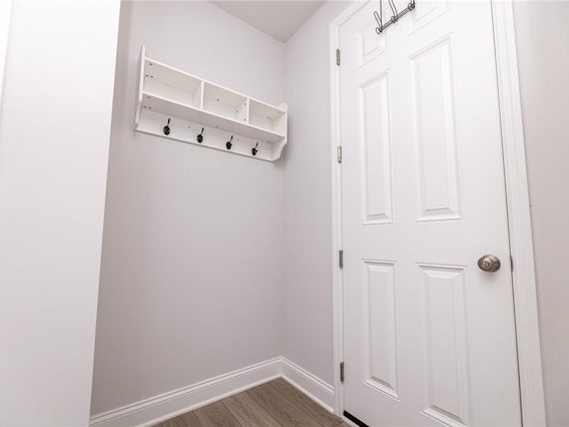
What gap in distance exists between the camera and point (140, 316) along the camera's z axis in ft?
4.76

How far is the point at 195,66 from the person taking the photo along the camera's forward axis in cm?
175

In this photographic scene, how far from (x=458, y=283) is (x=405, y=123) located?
0.74m

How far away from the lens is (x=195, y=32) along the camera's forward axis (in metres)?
1.76

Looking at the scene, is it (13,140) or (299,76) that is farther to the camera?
(299,76)

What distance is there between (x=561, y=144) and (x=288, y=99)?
5.48 ft

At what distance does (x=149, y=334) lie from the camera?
147 centimetres

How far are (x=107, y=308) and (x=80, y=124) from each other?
90 cm

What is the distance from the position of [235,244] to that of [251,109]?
0.96 m

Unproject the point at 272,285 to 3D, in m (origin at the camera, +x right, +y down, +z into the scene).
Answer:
(-0.08, 0.52, 1.96)

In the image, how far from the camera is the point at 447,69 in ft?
3.73

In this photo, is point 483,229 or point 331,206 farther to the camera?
point 331,206

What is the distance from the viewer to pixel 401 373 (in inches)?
48.1

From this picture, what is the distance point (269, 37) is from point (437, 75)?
1456 mm

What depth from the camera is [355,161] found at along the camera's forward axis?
1503mm

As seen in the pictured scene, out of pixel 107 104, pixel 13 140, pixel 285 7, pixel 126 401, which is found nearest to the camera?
pixel 13 140

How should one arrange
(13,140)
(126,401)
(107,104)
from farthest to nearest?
1. (126,401)
2. (107,104)
3. (13,140)

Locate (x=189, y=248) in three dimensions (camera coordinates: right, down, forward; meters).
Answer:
(-0.57, 0.21, 1.63)

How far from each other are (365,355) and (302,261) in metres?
0.68

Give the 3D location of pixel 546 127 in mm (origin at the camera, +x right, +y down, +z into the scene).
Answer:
(863, -282, 878)

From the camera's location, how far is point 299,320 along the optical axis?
6.01ft

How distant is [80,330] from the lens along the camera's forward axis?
916 millimetres

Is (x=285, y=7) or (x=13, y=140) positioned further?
(x=285, y=7)
